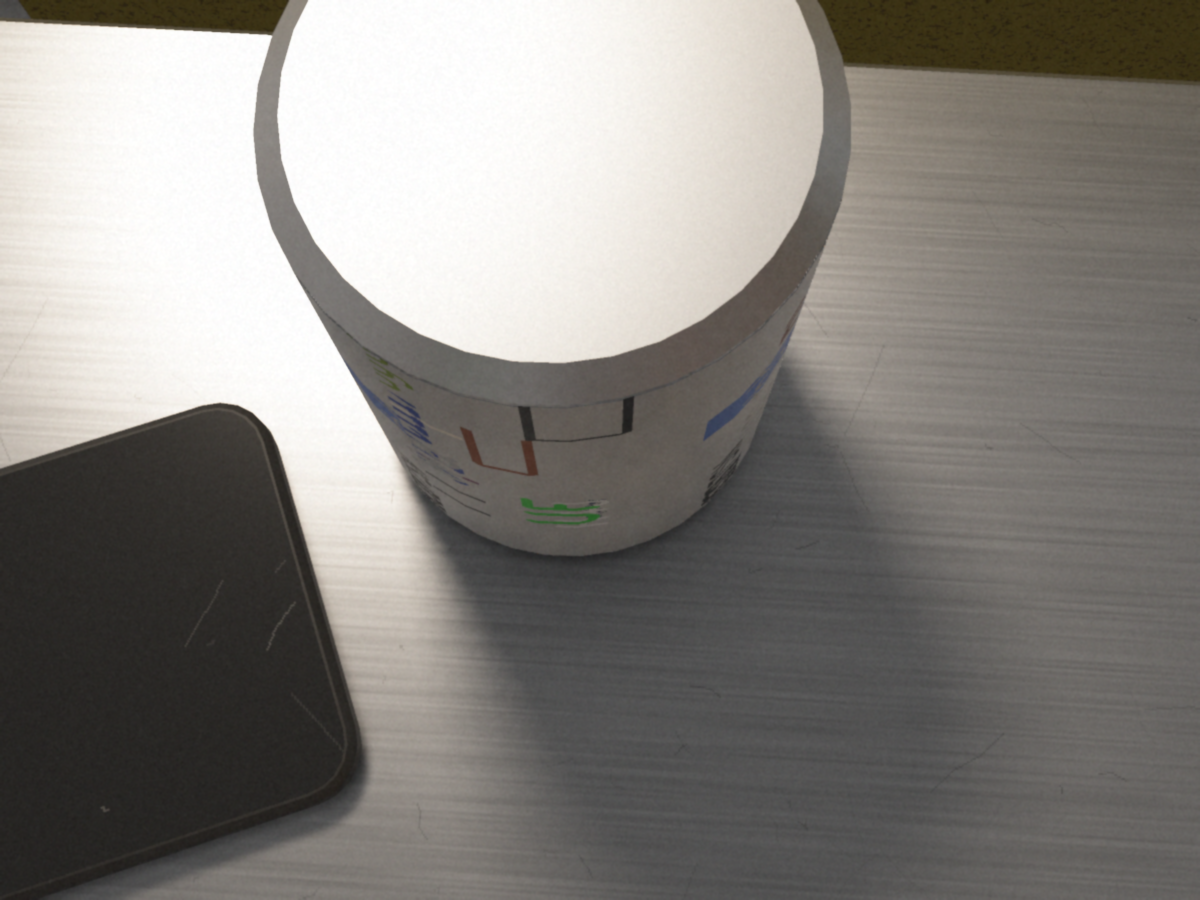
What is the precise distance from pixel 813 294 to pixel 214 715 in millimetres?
136

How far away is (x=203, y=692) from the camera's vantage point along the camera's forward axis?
26.9cm

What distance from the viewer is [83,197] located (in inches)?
11.82

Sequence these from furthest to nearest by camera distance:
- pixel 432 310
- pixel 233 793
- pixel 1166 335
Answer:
pixel 1166 335 > pixel 233 793 > pixel 432 310

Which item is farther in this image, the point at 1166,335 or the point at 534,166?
the point at 1166,335

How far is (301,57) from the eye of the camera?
0.186 metres

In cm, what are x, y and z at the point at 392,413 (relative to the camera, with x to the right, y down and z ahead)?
(-2.9, -0.5, 21.4)

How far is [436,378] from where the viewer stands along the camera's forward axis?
180 millimetres

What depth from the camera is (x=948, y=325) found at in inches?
11.53

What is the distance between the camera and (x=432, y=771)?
27.3cm

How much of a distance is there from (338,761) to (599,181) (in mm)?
129

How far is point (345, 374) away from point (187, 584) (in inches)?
1.95

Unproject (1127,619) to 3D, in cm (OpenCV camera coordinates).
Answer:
(9.7, 3.1, 27.9)

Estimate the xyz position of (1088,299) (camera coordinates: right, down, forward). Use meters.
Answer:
(0.094, -0.029, 0.294)

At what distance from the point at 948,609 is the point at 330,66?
0.155m

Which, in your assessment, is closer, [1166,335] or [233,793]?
[233,793]

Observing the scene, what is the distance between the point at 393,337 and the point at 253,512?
10.7cm

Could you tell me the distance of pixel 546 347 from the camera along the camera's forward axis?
177 mm

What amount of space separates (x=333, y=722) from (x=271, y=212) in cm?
11.3

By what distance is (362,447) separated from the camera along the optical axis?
0.288m

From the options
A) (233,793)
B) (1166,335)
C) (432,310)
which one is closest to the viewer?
(432,310)

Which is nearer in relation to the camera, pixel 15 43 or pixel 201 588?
pixel 201 588

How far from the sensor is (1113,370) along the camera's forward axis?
29.1 cm
